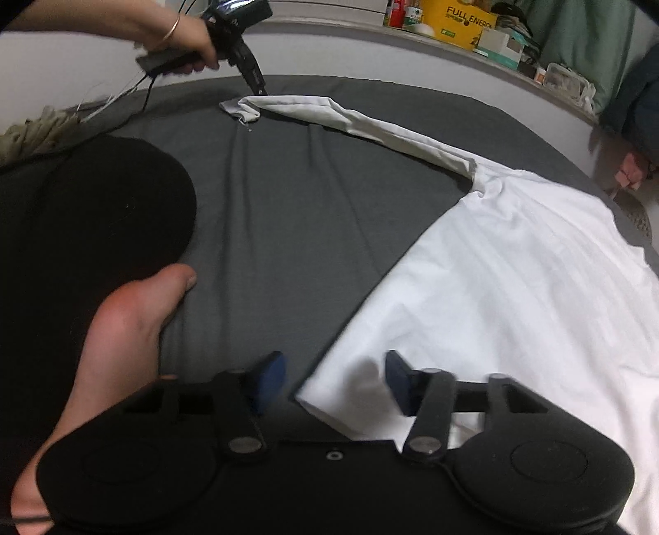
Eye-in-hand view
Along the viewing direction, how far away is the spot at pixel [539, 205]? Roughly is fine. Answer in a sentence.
The spot at pixel [539, 205] appears at a camera distance of 0.33 m.
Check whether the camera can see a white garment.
yes
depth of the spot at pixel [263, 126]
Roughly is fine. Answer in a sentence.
The depth of the spot at pixel [263, 126] is 0.35 m.
